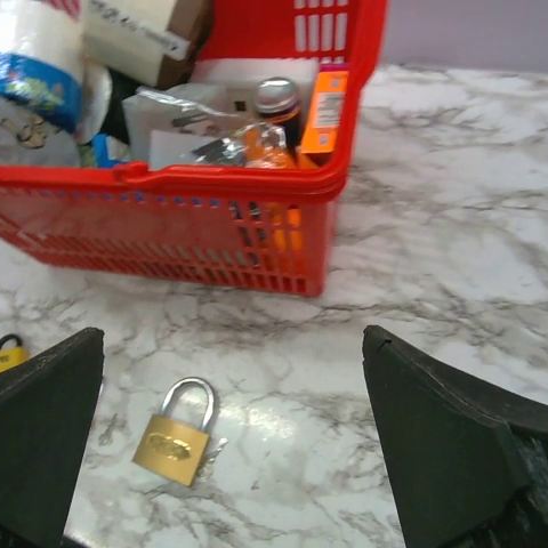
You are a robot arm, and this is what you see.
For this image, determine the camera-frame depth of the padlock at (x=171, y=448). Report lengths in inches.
about 17.2 inches
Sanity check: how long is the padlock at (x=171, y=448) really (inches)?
about 3.9 inches
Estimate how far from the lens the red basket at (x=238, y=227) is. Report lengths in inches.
about 14.8 inches
